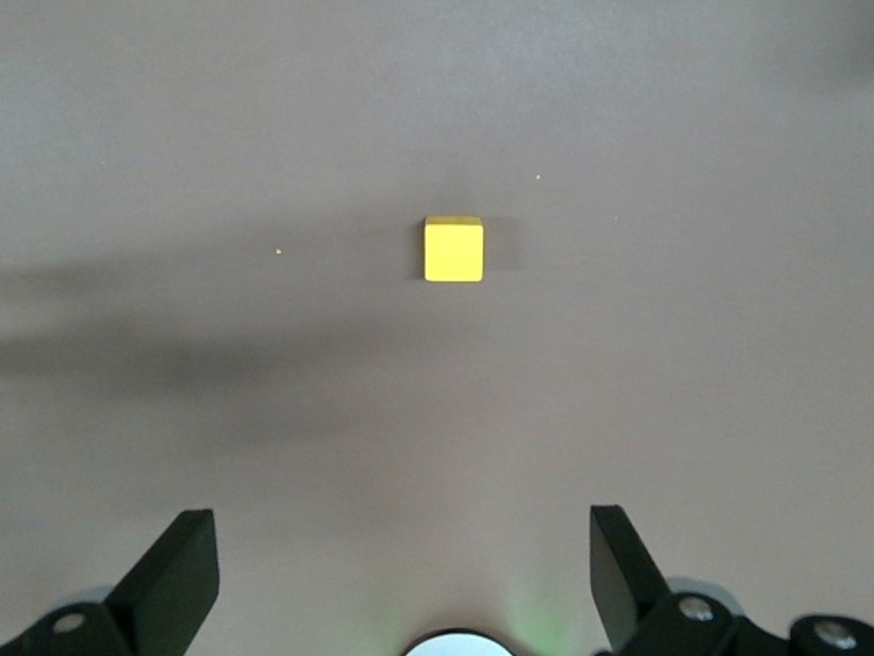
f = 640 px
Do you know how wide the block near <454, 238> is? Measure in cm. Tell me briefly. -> 5.0 centimeters wide.
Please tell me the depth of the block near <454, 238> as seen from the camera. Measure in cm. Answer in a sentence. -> That's 53.6 centimeters.
